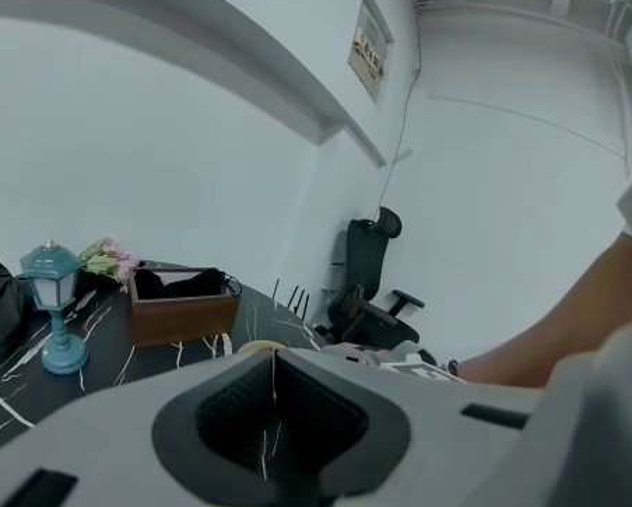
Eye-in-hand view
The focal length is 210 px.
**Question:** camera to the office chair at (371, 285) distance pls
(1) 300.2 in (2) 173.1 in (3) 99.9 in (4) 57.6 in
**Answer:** (4) 57.6 in

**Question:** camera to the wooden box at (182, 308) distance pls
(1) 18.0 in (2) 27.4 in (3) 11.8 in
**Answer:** (3) 11.8 in

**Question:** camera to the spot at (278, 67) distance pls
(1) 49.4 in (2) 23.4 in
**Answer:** (2) 23.4 in

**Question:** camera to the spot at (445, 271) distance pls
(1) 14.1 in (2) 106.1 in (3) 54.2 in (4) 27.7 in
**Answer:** (3) 54.2 in

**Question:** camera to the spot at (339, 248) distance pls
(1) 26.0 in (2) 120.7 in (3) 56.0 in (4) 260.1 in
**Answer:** (3) 56.0 in

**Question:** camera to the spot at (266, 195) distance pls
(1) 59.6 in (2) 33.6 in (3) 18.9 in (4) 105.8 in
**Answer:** (2) 33.6 in

